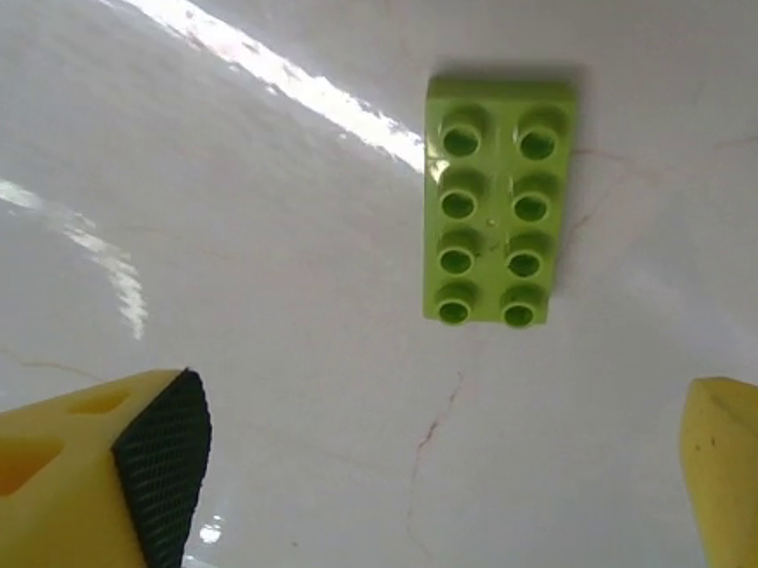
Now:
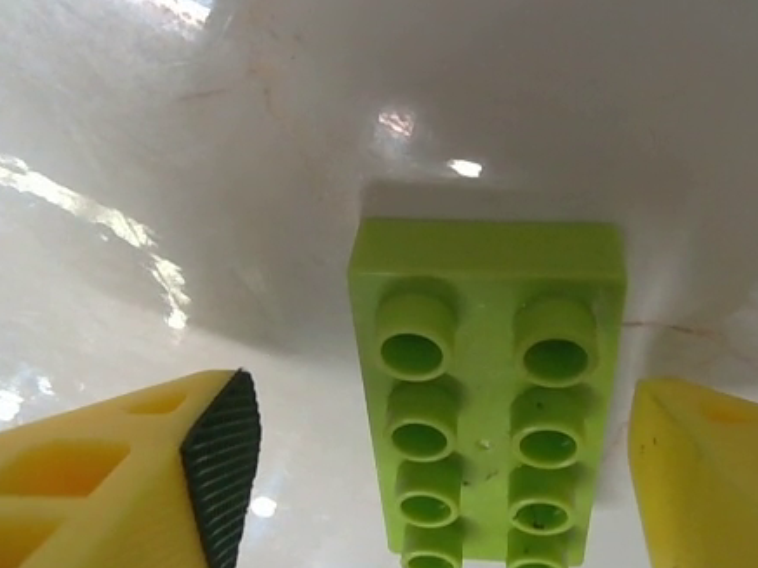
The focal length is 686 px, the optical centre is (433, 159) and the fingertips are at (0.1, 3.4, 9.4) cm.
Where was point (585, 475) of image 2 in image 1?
[551, 242]
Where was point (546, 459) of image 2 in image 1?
[530, 218]
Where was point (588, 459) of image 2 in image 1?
[553, 229]
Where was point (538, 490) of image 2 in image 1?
[523, 248]
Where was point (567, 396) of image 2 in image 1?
[543, 180]
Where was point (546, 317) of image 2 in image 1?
[534, 124]
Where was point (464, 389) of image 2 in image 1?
[485, 179]
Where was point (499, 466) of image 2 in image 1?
[500, 239]
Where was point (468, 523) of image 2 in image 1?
[476, 288]
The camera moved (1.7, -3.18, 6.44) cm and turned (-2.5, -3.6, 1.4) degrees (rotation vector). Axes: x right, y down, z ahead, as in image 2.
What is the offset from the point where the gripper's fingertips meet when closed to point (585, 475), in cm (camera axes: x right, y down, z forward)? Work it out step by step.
In image 1: (551, 242)
Lens distortion: small
With the camera's turn undone = (551, 242) rotated by (2.5, 3.6, -1.4) degrees = (597, 209)
Parallax in y = 209 - 475 = -266 px
Pixels from centre = 209 - 159 = 50 px
Depth = (focal length * move down - pixels from centre * move ahead) / parallax = (686 * (-3.18) - 50 * 6.44) / (-266) = (-2181.48 - 322) / (-266) = -2503.48 / (-266) = 9.4 cm
Right of the camera = (x - centre x) * depth / focal length = (585 - 433) * 9.4 / 686 = 2.1 cm
Down from the camera = (y - centre y) * depth / focal length = (475 - 159) * 9.4 / 686 = 4.3 cm
From the fingertips = (right, down, depth) - fingertips = (2.1, 4.3, 9.4) - (0.1, 3.4, 9.4) = (2.0, 0.9, 0.0) cm
Between the fingers? yes
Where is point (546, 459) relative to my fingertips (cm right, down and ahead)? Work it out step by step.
In image 1: (530, 218)
Lens distortion: small
With the camera's turn undone = (530, 218) rotated by (2.5, 3.6, -1.4) degrees = (575, 185)
Parallax in y = 185 - 459 = -274 px
Pixels from centre = 185 - 159 = 26 px
Depth = (focal length * move down - pixels from centre * move ahead) / parallax = (686 * (-3.18) - 26 * 6.44) / (-274) = (-2181.48 - 167.44) / (-274) = -2348.92 / (-274) = 8.6 cm
Right of the camera = (x - centre x) * depth / focal length = (546 - 433) * 8.6 / 686 = 1.4 cm
Down from the camera = (y - centre y) * depth / focal length = (459 - 159) * 8.6 / 686 = 3.8 cm
From the fingertips = (right, down, depth) - fingertips = (1.4, 3.8, 8.6) - (0.1, 3.4, 9.4) = (1.3, 0.4, -0.8) cm
Between the fingers? yes
